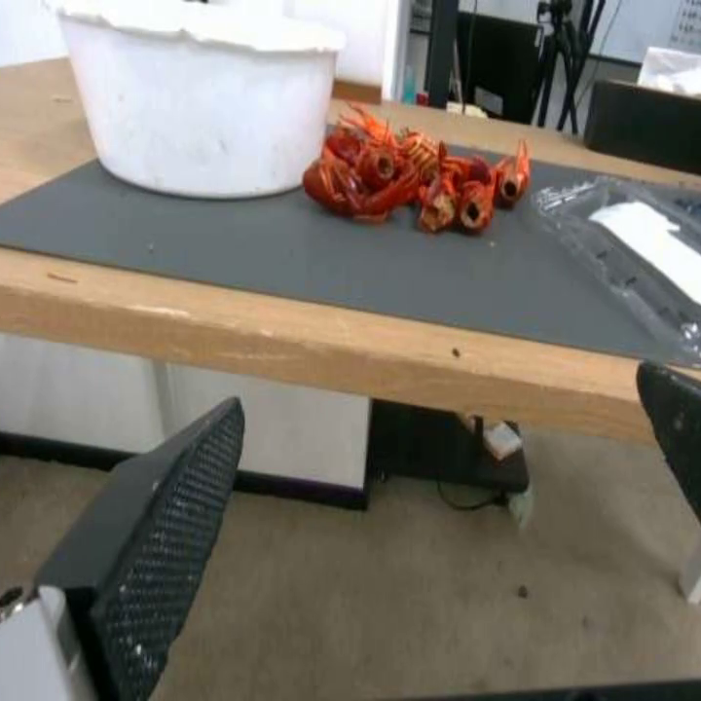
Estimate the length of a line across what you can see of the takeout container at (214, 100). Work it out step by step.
Real size ≈ 17.7 cm
Opposite edges: (78, 86), (326, 113)
Apparent size = √((326 − 78)² + (113 − 86)²) = 249 px
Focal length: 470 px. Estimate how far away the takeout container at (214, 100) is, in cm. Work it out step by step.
Distance from the camera = focal length × real size / apparent size = 470 × 17.7 / 249 = 33.4 cm
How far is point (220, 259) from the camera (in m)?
0.288
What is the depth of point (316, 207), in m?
0.371
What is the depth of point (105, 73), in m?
0.314
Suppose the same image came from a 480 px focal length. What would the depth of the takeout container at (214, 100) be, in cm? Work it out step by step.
Distance from the camera = focal length × real size / apparent size = 480 × 17.7 / 249 = 34.1 cm
